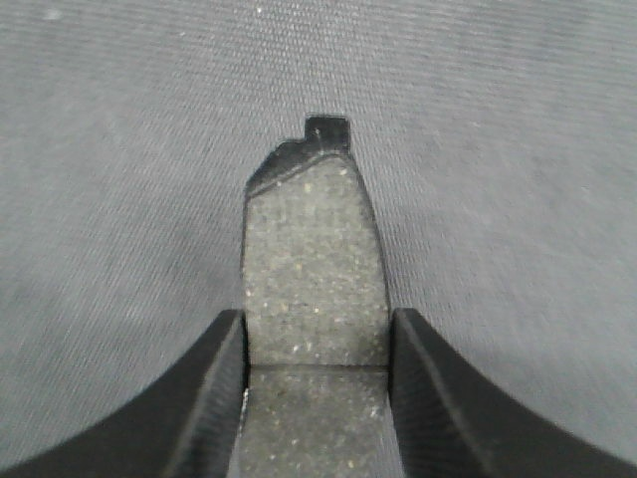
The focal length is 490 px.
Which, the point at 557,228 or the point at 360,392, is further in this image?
the point at 557,228

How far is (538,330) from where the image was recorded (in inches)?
6.91

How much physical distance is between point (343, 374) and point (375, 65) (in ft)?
0.36

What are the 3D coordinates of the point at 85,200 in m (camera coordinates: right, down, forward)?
(-0.081, -0.008, 0.173)

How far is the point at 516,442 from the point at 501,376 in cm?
11.7

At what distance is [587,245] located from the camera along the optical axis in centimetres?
17.6

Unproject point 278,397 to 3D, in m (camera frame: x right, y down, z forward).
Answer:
(-0.009, 0.041, 0.116)

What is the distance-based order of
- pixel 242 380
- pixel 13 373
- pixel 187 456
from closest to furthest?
pixel 187 456 → pixel 242 380 → pixel 13 373

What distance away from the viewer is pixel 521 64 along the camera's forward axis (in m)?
0.18

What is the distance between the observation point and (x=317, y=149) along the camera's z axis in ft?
0.39

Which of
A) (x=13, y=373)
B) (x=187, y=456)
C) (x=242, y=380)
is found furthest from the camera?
(x=13, y=373)

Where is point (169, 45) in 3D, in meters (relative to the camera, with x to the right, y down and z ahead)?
(-0.052, -0.062, 0.174)

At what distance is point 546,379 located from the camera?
17.5cm

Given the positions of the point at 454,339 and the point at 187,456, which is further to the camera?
the point at 454,339

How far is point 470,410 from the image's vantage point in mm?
76

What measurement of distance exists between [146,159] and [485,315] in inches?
5.16

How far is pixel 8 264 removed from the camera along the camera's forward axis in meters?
0.17

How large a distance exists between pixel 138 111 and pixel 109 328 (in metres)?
0.08

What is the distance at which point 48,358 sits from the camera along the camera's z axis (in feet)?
0.56

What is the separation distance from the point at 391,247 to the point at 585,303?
0.07 metres

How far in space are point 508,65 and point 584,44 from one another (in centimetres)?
2.8

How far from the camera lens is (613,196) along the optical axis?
17.7 centimetres

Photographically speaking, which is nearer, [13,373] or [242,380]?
[242,380]
